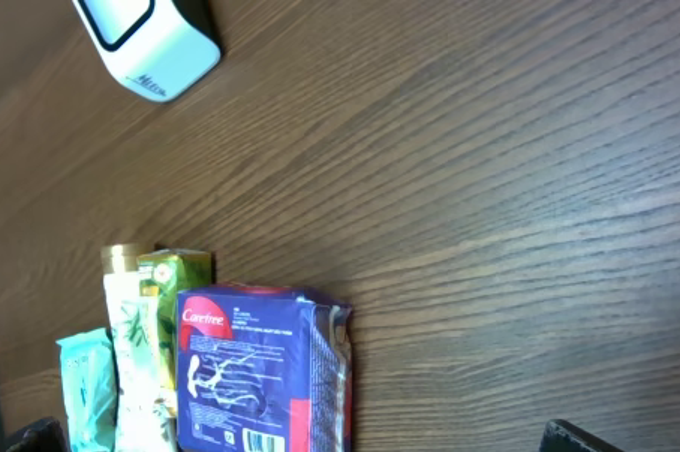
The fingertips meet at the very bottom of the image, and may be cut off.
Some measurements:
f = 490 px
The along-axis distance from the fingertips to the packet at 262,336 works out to 19.6 cm.
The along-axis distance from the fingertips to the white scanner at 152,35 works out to 35.4 cm.
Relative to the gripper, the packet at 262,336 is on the left.
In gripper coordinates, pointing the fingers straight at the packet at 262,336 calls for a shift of 2.5 cm left and 10.0 cm down.
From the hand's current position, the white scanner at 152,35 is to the left.
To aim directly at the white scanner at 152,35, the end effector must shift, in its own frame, up.
